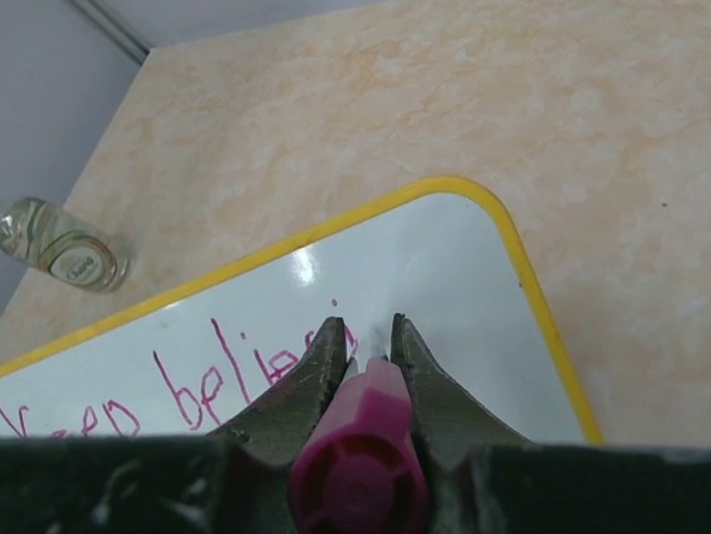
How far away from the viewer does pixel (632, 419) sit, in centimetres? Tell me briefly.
I'd estimate 32.2 centimetres.
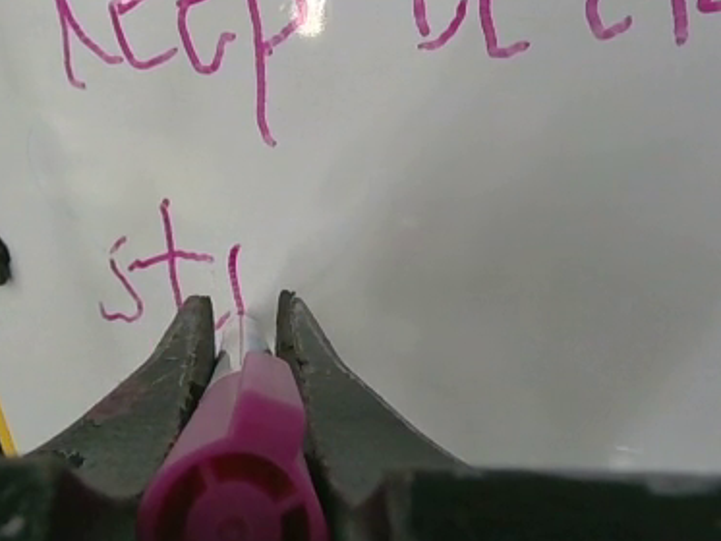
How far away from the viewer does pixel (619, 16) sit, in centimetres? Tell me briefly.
I'd estimate 14.8 centimetres.
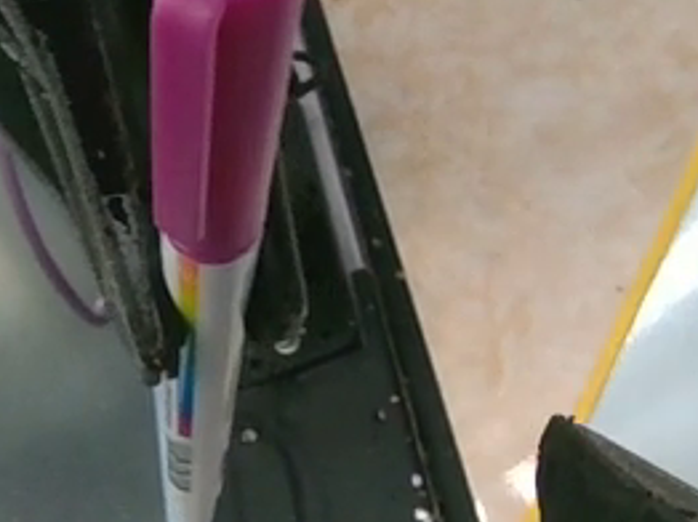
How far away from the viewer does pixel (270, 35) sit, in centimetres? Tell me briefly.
I'd estimate 8.0 centimetres.
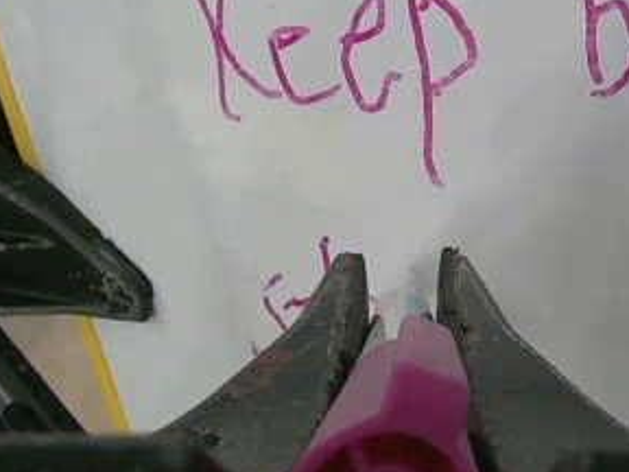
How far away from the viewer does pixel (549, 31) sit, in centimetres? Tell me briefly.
I'd estimate 17.4 centimetres.
